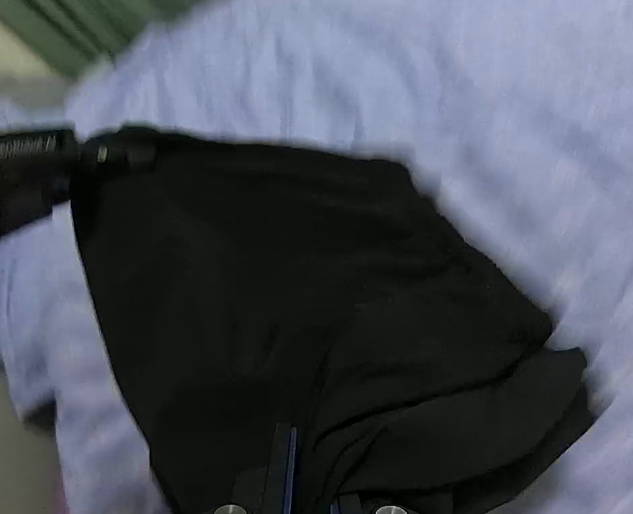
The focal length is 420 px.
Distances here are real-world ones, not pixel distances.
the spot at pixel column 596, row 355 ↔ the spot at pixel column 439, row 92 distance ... 375 millimeters
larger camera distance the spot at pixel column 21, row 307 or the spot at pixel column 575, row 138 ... the spot at pixel column 21, row 307
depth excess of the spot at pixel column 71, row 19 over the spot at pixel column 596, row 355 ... 1281 millimeters
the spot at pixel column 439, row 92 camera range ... 509 millimeters
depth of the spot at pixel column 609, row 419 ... 266 millimeters
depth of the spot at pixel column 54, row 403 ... 468 millimeters
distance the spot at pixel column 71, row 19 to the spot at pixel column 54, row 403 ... 1996 millimeters
